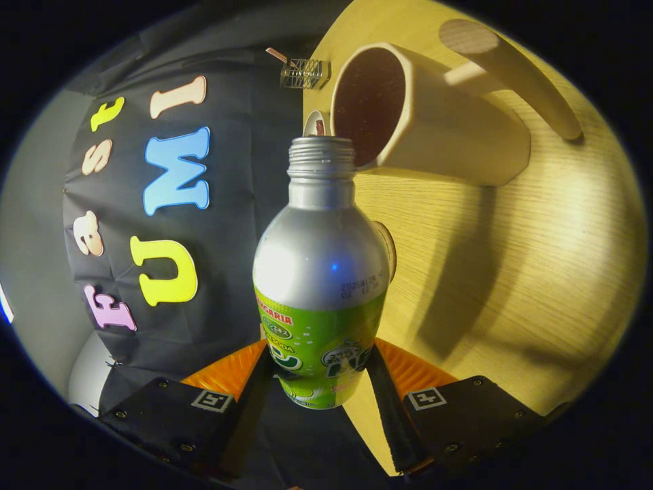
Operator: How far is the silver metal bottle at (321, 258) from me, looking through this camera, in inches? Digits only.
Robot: 3.1
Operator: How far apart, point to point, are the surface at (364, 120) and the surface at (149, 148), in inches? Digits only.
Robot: 34.5
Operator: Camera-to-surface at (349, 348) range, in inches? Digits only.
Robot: 3.7
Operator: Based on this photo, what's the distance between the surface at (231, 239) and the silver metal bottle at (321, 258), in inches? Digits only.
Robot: 28.4
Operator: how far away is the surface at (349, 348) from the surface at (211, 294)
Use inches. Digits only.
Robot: 31.4
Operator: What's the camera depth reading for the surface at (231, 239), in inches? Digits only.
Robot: 28.4
